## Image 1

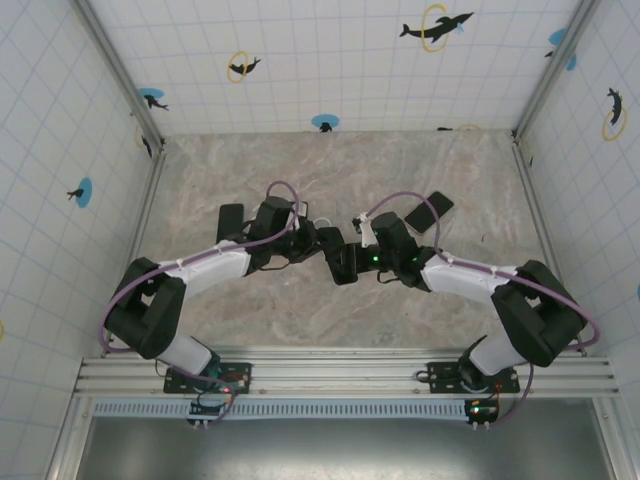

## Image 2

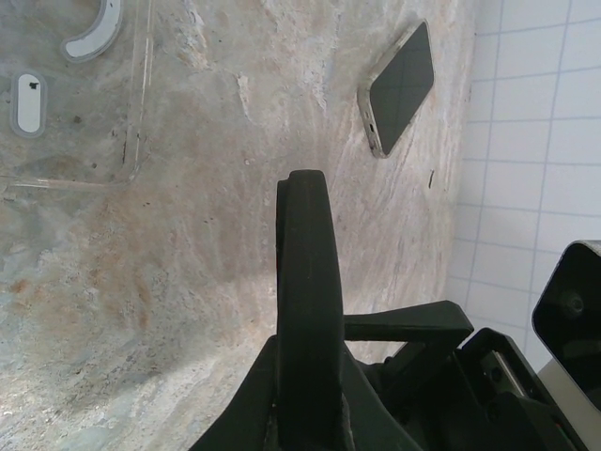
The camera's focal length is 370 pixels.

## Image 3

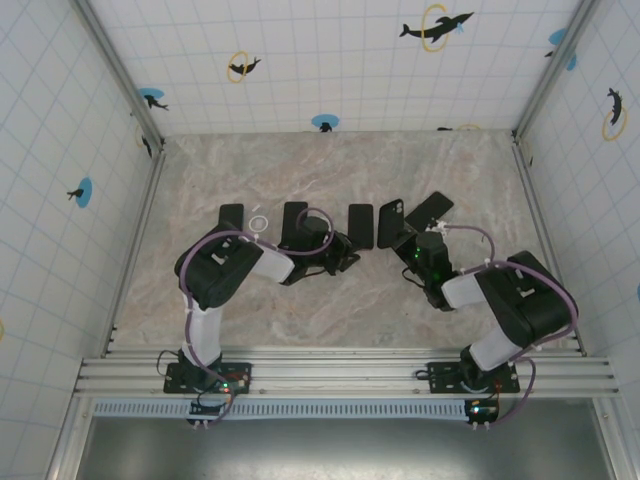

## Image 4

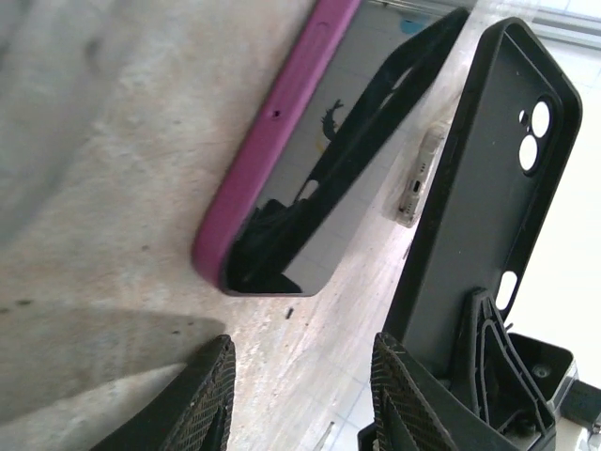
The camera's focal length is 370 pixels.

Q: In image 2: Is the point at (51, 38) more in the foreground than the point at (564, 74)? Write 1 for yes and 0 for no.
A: 1
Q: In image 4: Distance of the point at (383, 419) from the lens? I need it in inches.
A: Around 3.4 inches.
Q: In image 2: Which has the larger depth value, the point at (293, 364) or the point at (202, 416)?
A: the point at (202, 416)
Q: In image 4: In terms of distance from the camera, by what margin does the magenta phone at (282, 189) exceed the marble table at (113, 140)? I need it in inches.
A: I'd say 1.2 inches.
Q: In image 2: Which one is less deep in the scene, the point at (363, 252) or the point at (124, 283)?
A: The point at (124, 283), I think.
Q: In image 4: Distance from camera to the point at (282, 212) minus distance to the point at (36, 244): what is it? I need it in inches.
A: The gap is 1.5 inches.
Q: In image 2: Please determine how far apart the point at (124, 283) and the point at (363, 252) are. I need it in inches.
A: roughly 9.2 inches
